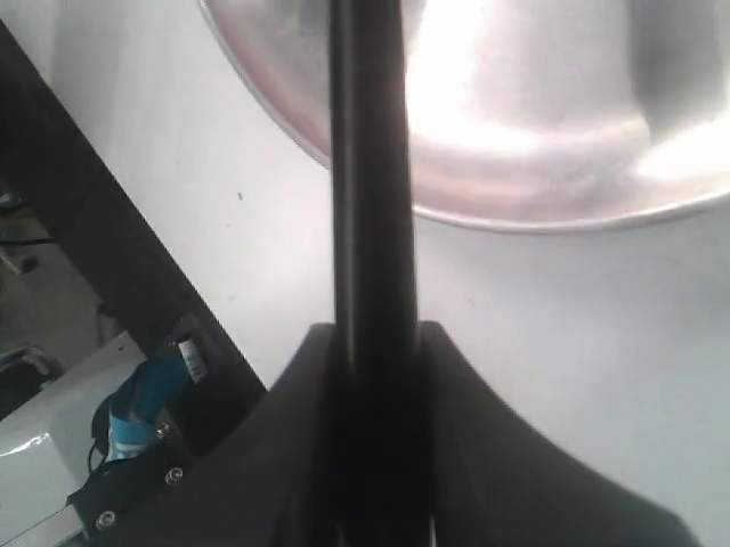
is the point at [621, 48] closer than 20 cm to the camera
Yes.

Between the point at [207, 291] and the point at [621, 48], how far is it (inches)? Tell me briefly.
Measured in 3D, the distance from the point at [621, 48] to the point at [207, 291] is 9.0 in.

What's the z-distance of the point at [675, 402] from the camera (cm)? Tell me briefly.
The estimated depth of the point at [675, 402] from the camera is 14.3 cm.

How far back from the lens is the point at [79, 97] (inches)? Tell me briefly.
The camera sees the point at [79, 97] at a depth of 13.6 in.

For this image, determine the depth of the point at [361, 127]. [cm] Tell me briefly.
The camera sees the point at [361, 127] at a depth of 10.6 cm.

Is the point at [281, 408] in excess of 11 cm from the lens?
No.

